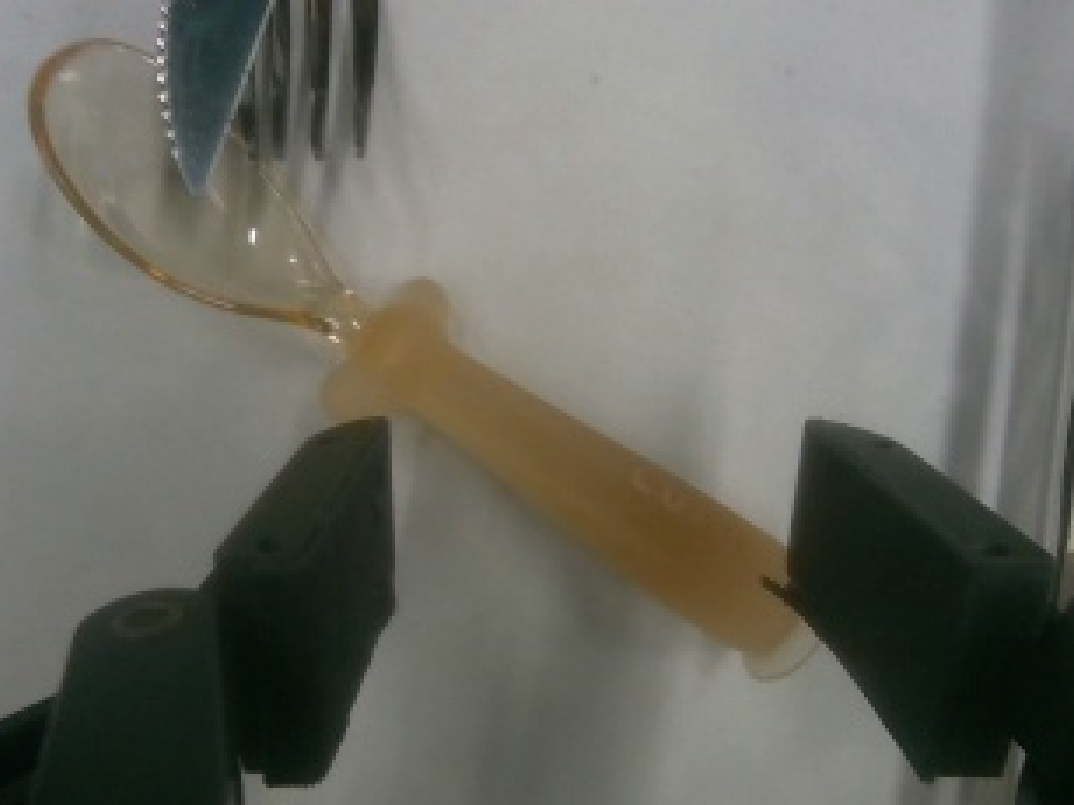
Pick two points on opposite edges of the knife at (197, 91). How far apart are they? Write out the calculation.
True size ≈ 1.1 cm
Opposite edges: (161, 86), (240, 97)
Apparent size = sqrt((240 - 161)^2 + (97 - 86)^2) = 80 px
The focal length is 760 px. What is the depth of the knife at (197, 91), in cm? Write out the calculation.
Depth = focal length * true size / apparent size = 760 * 1.1 / 80 = 10.5 cm
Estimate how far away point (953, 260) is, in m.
0.136
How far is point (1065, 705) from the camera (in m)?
0.061
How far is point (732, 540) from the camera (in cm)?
11.7
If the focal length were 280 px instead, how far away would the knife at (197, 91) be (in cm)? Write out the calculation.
Depth = focal length * true size / apparent size = 280 * 1.1 / 80 = 3.9 cm
